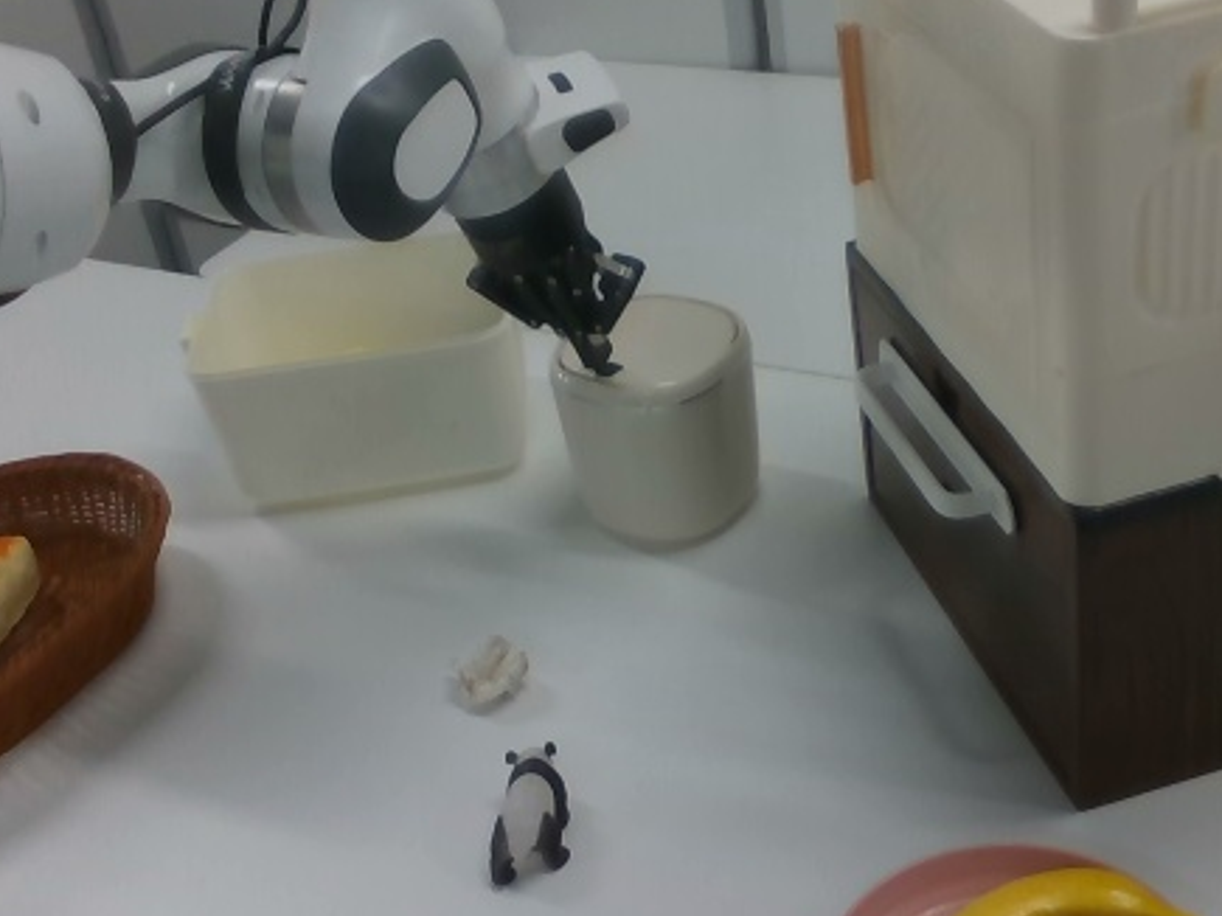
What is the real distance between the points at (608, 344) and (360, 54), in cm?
32.4
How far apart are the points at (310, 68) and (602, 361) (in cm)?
33.8
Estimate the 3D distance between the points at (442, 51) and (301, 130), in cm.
8.9
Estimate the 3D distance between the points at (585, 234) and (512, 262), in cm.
5.1
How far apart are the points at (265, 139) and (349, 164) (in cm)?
5.1
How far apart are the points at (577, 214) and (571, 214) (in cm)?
0.8
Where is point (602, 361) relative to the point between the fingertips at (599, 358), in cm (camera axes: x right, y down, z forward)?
0.3, 0.3, -1.1
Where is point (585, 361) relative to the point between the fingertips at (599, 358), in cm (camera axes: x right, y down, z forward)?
-0.9, 0.3, -1.2
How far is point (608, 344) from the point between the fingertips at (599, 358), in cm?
2.1
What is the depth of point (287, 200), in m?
0.891
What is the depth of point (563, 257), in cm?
106.6
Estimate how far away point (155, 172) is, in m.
0.901
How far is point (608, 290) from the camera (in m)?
1.080
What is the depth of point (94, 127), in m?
0.713
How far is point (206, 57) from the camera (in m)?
0.931
